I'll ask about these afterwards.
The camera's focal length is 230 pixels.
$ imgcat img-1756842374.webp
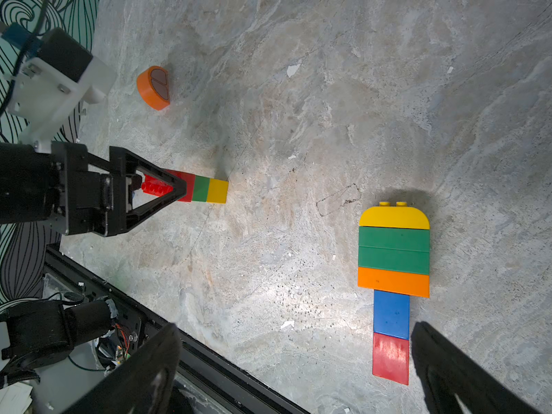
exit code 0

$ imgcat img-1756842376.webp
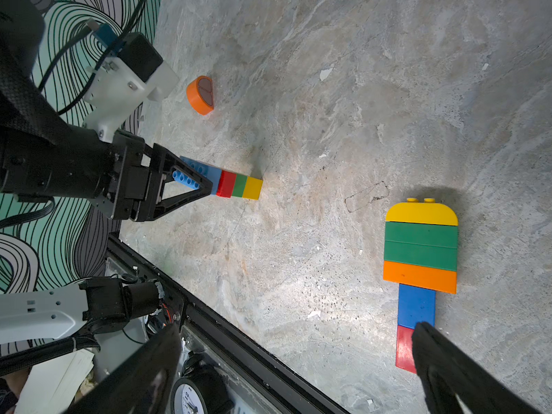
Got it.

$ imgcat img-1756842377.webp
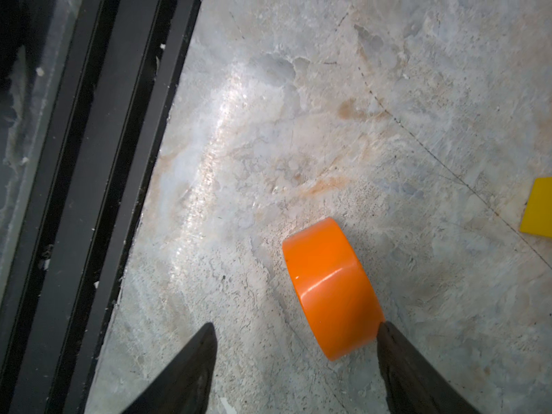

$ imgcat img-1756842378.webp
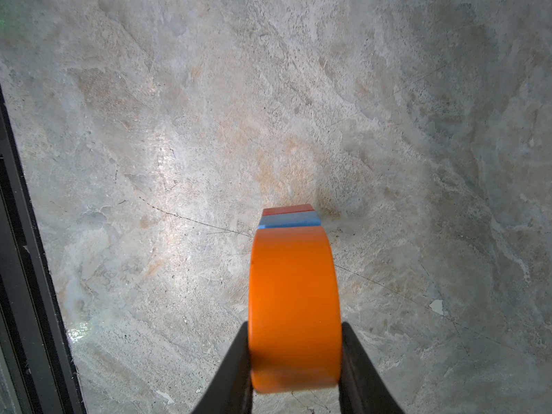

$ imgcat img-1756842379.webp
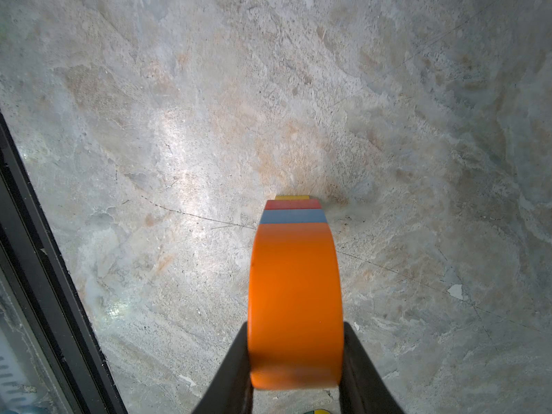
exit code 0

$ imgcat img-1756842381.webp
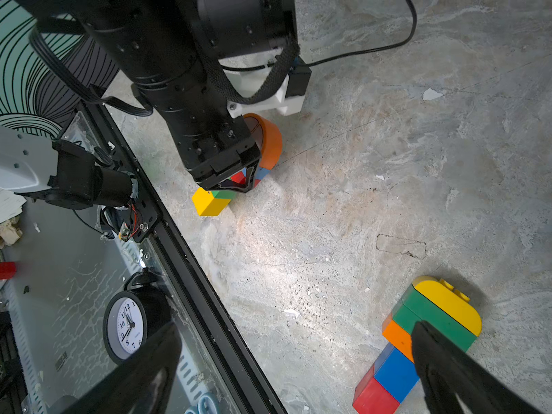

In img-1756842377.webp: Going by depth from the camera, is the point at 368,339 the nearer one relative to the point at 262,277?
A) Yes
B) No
A)
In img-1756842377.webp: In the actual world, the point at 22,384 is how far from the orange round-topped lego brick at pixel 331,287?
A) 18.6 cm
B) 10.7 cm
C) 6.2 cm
A)
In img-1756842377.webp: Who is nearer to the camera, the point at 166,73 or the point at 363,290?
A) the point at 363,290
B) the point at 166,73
A)
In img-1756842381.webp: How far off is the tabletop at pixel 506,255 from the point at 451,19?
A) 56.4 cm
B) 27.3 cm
B)
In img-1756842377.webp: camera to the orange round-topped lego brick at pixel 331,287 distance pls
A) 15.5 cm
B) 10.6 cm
B)
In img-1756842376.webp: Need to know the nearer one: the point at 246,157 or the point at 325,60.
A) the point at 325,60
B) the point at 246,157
A)
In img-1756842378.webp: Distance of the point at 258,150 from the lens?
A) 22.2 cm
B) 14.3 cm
A)
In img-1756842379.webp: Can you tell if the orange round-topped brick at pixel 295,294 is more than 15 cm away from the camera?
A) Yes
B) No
B)
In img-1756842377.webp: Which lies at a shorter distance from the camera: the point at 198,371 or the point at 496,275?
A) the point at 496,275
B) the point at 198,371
B)
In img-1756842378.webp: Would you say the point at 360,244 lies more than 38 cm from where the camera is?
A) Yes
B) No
B)
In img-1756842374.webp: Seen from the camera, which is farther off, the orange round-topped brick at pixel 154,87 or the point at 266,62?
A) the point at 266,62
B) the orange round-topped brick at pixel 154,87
B)
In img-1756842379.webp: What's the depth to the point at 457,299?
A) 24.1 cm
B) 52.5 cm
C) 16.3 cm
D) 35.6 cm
A)
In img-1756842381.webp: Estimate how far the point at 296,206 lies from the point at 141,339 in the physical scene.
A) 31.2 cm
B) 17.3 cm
A)
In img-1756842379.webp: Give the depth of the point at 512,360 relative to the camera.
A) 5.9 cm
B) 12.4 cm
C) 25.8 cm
C)
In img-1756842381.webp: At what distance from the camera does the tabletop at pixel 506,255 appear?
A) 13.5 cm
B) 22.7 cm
B)
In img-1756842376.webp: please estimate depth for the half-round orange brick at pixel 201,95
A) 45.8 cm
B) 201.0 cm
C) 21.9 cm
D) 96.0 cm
A)
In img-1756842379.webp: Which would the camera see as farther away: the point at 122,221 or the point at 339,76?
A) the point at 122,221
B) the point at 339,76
A)
